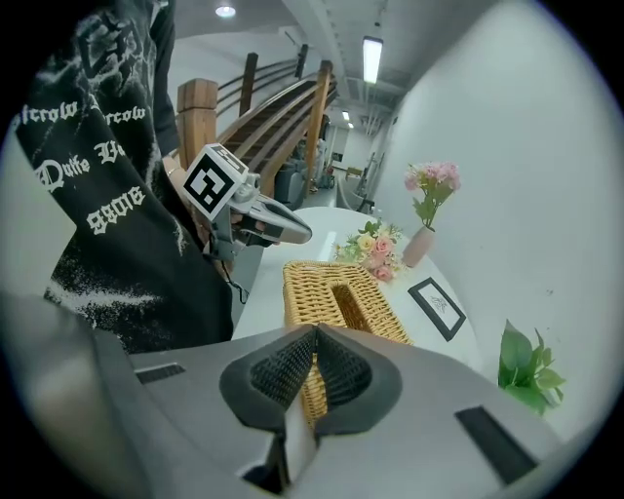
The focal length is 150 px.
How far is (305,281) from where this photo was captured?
0.184m

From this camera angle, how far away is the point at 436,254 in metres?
0.522

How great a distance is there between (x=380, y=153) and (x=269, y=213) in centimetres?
403.7

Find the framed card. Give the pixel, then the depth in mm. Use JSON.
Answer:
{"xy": [436, 307], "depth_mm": 292}

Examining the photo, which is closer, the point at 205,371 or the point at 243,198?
the point at 205,371

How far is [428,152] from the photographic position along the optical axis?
2.516ft

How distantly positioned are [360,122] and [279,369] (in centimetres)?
513.6

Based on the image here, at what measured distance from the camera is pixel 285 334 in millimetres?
82

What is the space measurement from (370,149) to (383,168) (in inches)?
79.74

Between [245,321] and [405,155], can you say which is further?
[405,155]

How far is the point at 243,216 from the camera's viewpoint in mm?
184

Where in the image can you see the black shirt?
(107, 196)

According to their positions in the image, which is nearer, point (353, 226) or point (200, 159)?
point (200, 159)

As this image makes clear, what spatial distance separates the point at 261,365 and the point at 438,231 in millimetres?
769

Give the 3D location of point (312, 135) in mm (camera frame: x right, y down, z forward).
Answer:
(-45, -1976, 2142)

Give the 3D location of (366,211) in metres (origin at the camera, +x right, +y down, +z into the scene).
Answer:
(0.515, -0.401, 1.422)

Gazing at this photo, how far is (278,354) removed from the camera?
63 millimetres

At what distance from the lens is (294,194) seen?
2079mm

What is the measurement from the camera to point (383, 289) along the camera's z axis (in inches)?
12.99
